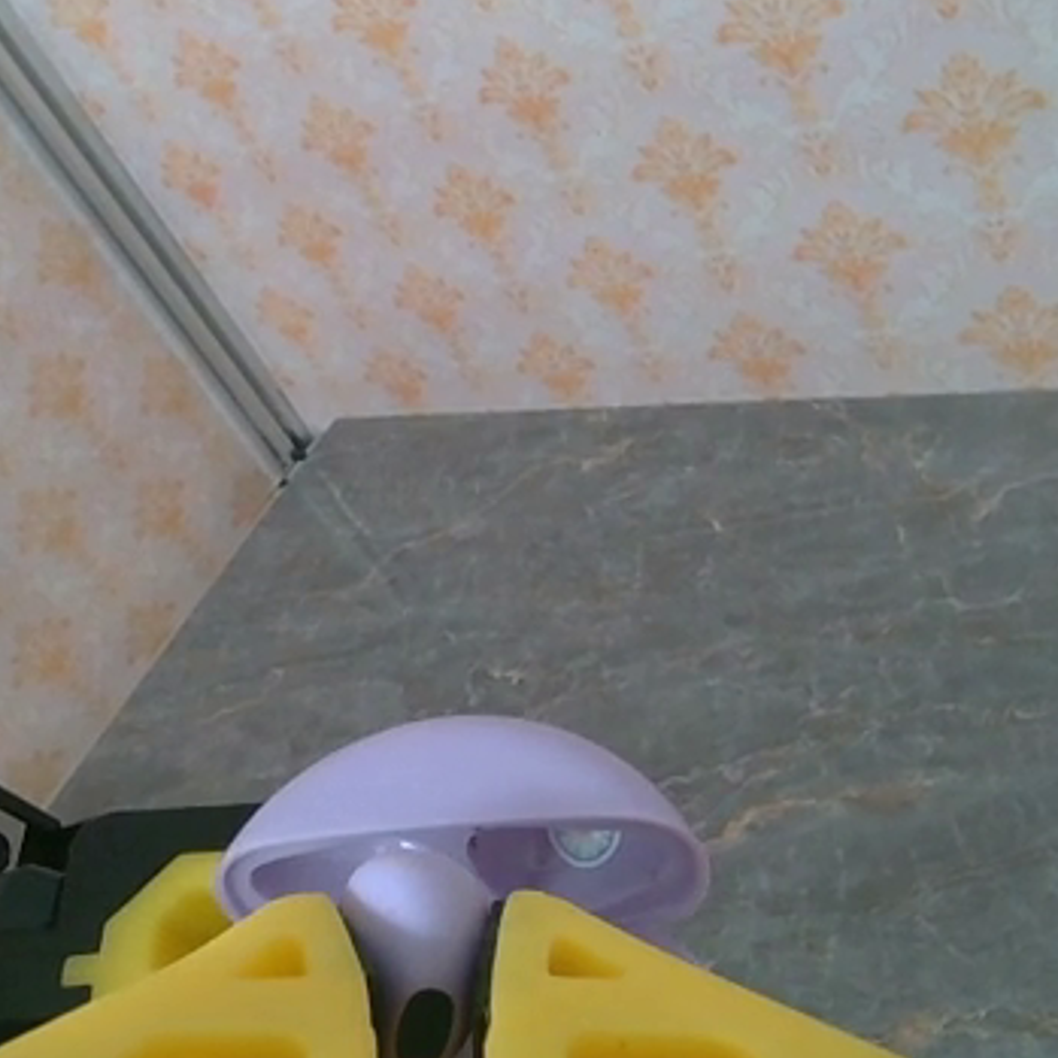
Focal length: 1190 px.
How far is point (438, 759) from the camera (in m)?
0.114
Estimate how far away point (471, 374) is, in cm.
83.0
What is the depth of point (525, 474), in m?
0.770
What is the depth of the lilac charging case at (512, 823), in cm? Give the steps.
Actual size ≈ 4.1 cm
Edge pixels: (258, 812), (688, 831)
Size in pixels = √((688 − 258)² + (831 − 812)²) = 430 px
Depth = focal length × actual size / size in pixels = 1190 × 4.1 / 430 = 11.3 cm
